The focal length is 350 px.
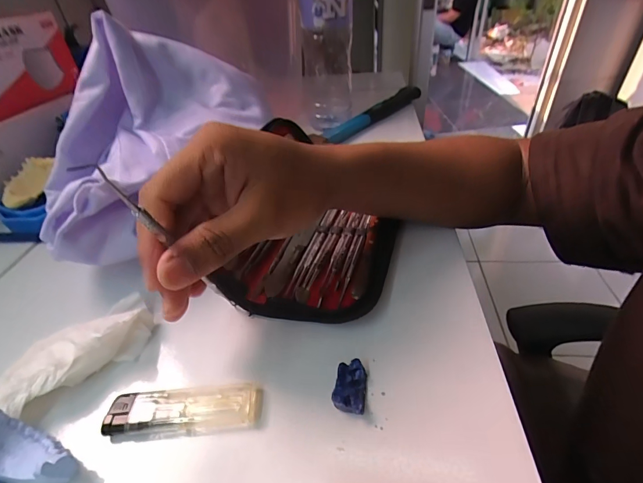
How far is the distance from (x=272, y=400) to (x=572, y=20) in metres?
2.010

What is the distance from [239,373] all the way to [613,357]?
12.28 inches

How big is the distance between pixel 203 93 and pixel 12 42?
0.242 metres

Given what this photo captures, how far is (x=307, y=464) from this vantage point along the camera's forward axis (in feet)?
0.583

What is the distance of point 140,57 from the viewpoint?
329 mm

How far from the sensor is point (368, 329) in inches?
9.35

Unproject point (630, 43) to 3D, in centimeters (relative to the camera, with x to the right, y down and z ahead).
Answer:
(141.3, -90.3, 157.9)

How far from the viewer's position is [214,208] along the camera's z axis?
0.706 ft

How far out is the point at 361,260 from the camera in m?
0.270

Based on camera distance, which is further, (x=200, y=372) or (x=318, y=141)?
(x=318, y=141)

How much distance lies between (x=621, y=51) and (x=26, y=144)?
222.2cm

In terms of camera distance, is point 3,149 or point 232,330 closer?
point 232,330

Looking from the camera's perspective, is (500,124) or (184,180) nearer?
(184,180)

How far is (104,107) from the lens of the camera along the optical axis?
31.9 cm

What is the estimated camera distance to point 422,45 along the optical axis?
76.0cm

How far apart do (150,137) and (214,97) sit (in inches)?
3.25

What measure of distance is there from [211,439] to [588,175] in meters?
0.323

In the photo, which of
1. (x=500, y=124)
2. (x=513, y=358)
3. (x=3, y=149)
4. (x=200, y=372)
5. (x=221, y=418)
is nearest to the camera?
(x=221, y=418)

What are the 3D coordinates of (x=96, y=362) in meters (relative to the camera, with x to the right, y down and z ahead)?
(-0.141, 0.076, 0.216)

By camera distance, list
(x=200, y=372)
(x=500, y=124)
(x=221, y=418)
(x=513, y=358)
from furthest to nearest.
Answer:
(x=500, y=124) > (x=513, y=358) > (x=200, y=372) > (x=221, y=418)

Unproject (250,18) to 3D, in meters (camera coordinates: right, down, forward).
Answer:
(-0.128, -0.402, 0.624)

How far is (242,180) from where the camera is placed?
18.0 centimetres

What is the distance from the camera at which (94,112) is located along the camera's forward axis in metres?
0.315
